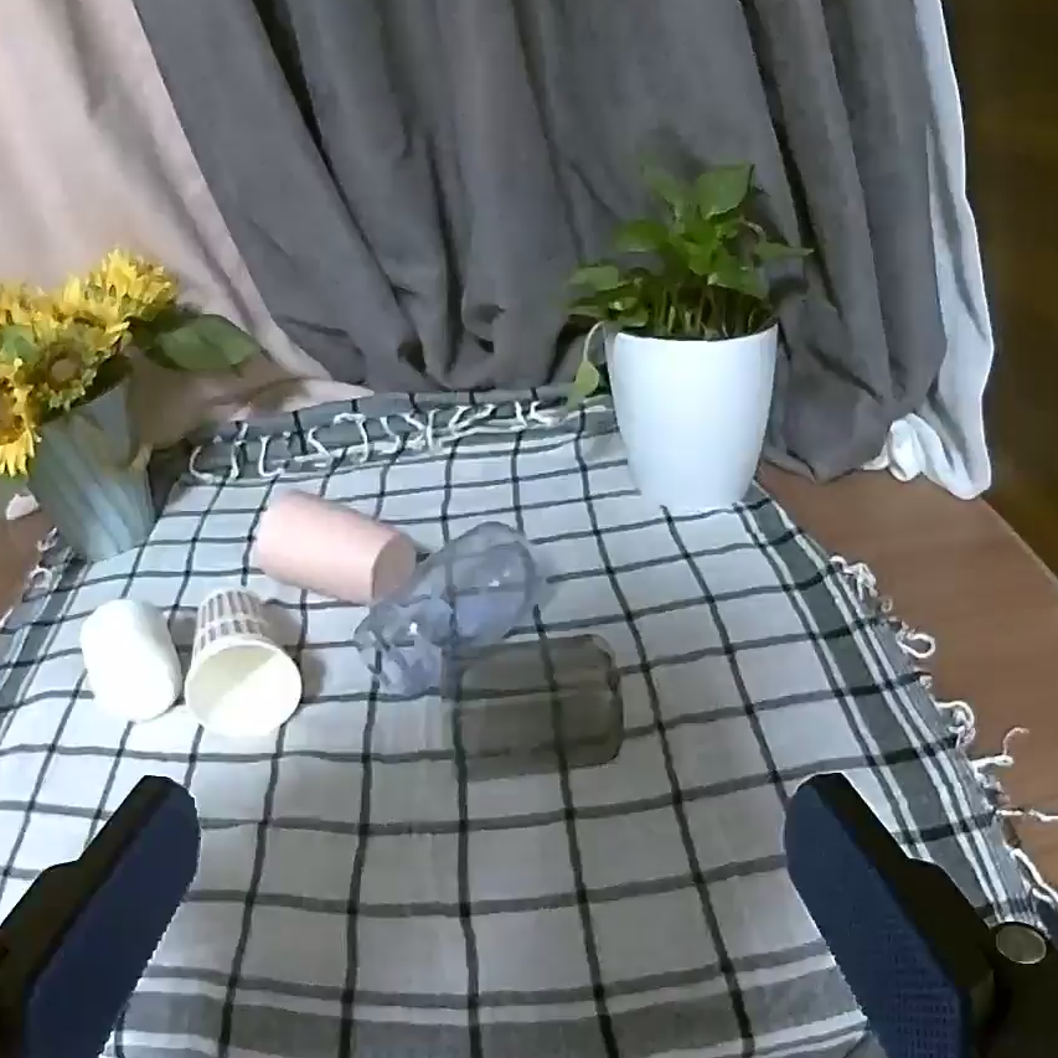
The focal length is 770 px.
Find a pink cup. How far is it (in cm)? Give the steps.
Pixel: (324, 547)
Edges: (321, 595), (348, 507)
Apparent size = sqrt((348 - 321)^2 + (595 - 507)^2) = 92 px
Actual size: about 6.7 cm
Depth = focal length * actual size / apparent size = 770 * 6.7 / 92 = 56.1 cm
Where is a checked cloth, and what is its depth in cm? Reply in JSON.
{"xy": [406, 955], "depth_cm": 33.1}
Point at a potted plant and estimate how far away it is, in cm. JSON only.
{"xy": [681, 306], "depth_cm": 55.2}
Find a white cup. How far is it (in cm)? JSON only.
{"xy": [247, 687], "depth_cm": 45.8}
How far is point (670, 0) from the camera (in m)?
0.468
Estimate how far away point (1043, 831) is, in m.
0.319
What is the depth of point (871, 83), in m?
0.440
